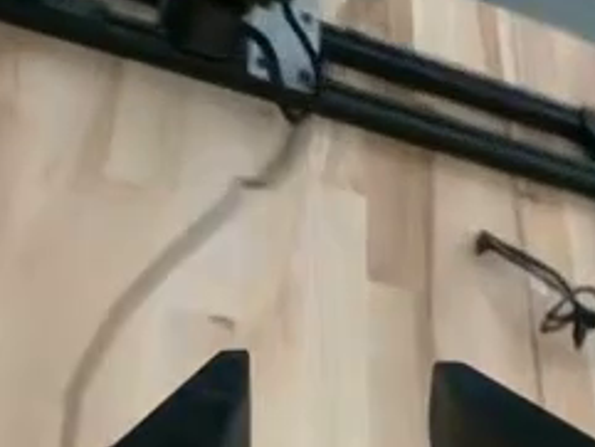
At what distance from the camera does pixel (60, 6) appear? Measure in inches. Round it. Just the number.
20
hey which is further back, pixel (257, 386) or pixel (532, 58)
pixel (532, 58)
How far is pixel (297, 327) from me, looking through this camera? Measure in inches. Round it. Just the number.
19
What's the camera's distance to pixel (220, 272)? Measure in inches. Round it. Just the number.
19
